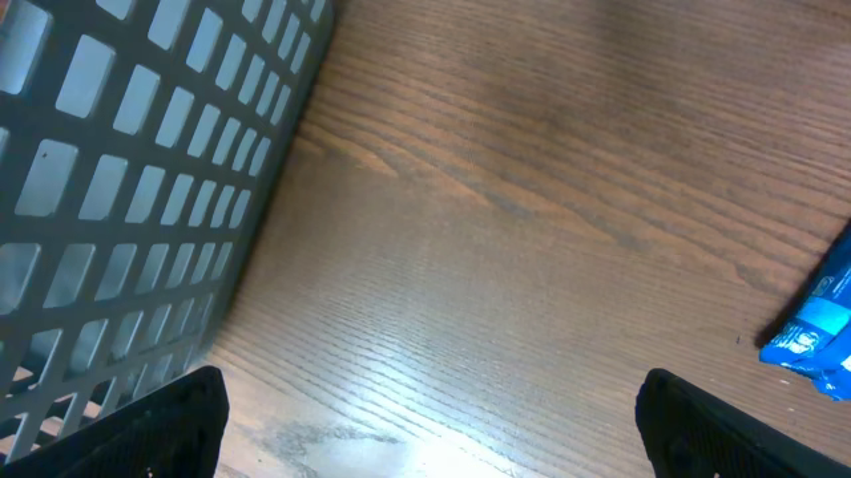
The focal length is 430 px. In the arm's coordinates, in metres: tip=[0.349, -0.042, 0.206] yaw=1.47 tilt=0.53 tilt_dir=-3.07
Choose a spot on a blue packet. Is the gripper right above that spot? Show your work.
Blue packet: pixel (807, 349)
Going straight down, the gripper lands at: (457, 306)
Gap right in the image ≈ 0.217 m
Gap up in the image ≈ -0.020 m
Image right, in the arm's axes = (cos(yaw), sin(yaw)) = (cos(1.47), sin(1.47)) = (0.101, 0.995)
Image up, in the arm's axes = (-sin(yaw), cos(yaw)) = (-0.995, 0.101)
Move = gap right × image right + gap up × image up = 0.217 × (0.101, 0.995) + (-0.020) × (-0.995, 0.101) = (0.042, 0.214) m
Goal = tip + move = (0.349, -0.042) + (0.042, 0.214) = (0.391, 0.172) m
Distance to move = √(0.042² + 0.214²) = 0.218 m
Lined up (within 0.02 m)? 0.218 ≥ 0.02, so no
